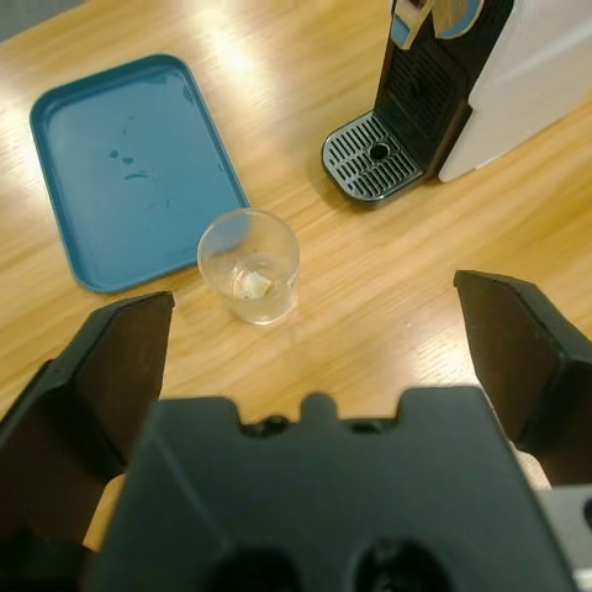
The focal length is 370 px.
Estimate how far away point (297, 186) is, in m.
0.366
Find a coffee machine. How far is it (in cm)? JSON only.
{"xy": [480, 73], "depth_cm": 23.7}
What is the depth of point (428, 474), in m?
0.047
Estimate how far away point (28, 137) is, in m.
0.372
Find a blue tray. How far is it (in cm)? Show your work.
Location: (135, 163)
Opposite edges: (51, 202), (219, 141)
Apparent size = √((219 - 51)² + (202 - 141)²) = 179 px
Physical size ≈ 17.1 cm
Depth = focal length × physical size / apparent size = 370 × 17.1 / 179 = 35.3 cm
